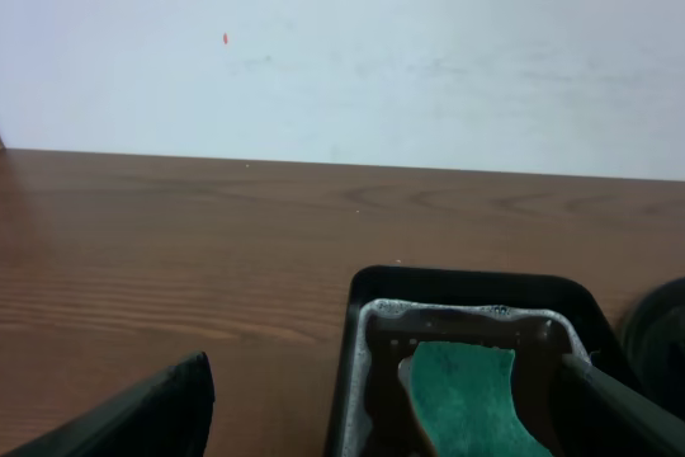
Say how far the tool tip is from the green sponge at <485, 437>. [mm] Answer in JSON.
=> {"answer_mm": 170}
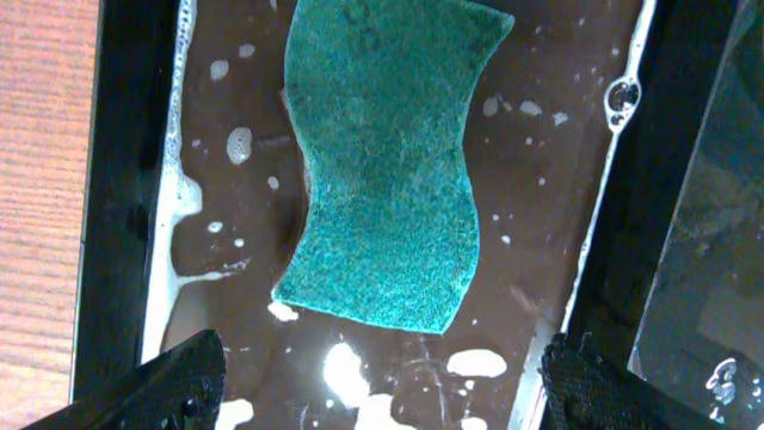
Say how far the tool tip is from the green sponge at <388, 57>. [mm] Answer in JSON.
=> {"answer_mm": 106}
